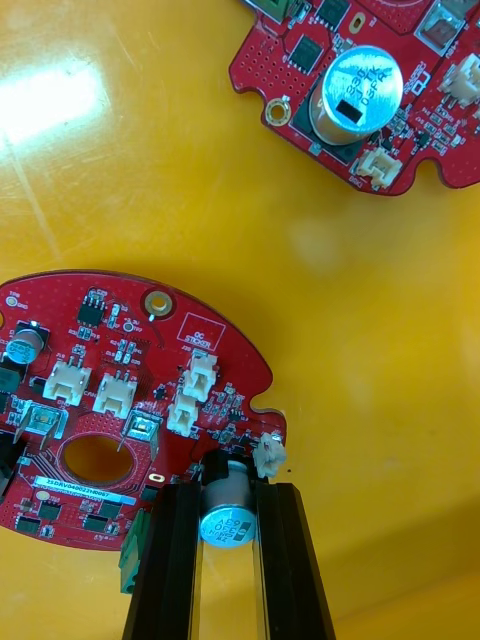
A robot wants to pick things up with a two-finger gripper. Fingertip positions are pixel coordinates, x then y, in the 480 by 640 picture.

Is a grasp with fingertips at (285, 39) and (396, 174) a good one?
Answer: Yes

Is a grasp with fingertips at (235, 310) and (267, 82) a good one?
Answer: No

